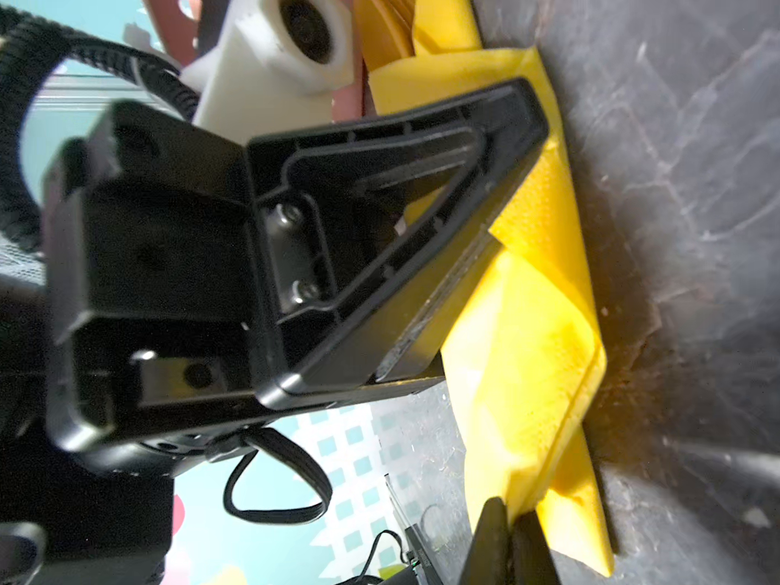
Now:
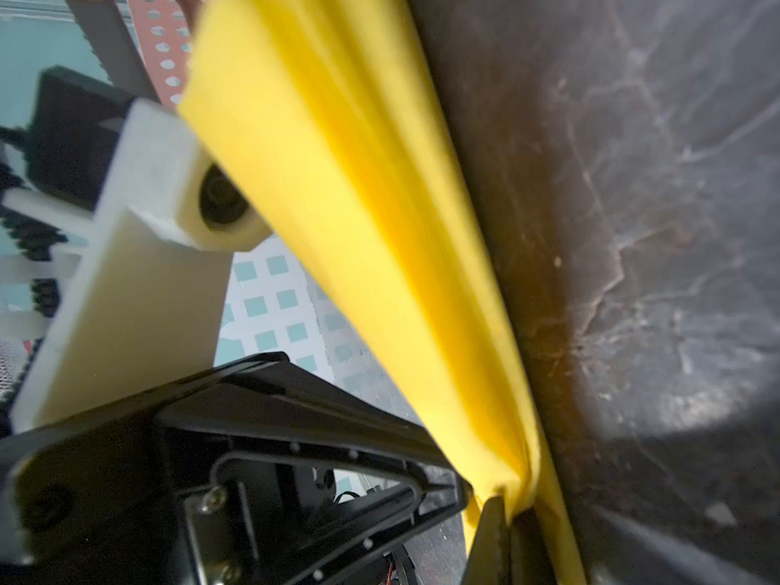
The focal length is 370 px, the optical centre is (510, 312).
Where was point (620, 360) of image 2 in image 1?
[662, 391]
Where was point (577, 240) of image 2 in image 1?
[621, 294]
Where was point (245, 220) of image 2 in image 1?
moved
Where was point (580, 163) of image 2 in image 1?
[622, 236]
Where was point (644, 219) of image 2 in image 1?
[676, 281]
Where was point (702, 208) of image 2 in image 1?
[721, 274]
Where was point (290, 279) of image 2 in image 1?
hidden
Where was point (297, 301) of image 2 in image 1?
hidden
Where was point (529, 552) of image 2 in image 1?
on the gripper
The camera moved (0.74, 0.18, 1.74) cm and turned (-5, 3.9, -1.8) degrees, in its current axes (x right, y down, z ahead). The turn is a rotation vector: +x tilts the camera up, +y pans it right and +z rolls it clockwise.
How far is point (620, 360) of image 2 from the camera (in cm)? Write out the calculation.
In image 1: (662, 391)
Lens distortion: small
Corrected for the turn = (662, 391) rotated by (5, -3.9, 1.8) degrees = (629, 360)
Disparity in x = 629 − 620 = 9 px, too small to triangulate
Estimated depth ≈ 6.5 cm
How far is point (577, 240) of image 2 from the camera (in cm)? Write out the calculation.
In image 1: (621, 294)
Lens distortion: small
Corrected for the turn = (621, 294) rotated by (5, -3.9, 1.8) degrees = (596, 265)
Disparity in y = 265 − 240 = 25 px
Pixels from centre = 265 − 312 = -47 px
Depth = (focal length × move down − pixels from centre × move ahead) ÷ disparity = (370 × 0.18 − (-47) × 1.74) ÷ 25 = (66.6 − (-81.78)) ÷ 25 = 148.38 ÷ 25 = 5.9 cm
